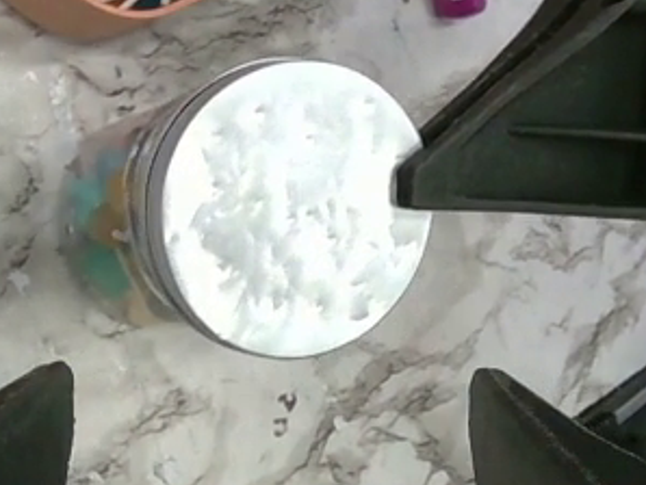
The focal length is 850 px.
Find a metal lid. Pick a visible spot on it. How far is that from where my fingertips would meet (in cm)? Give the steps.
Where the fingertips would meet: at (269, 388), depth ≈ 14.9 cm
Metal lid: at (289, 247), depth ≈ 23.1 cm
Ahead = object depth − fingertip depth = 23.1 − 14.9 = 8.2 cm
Right of the fingertips ≈ 0.2 cm
Down from the fingertips ≈ -2.8 cm
Total distance = √(ahead² + right² + down²) = √(8.2² + 0.2² + (-2.8)²) = 8.7 cm
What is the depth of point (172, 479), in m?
0.334
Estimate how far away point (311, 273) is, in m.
0.235
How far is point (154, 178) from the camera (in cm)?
21.7
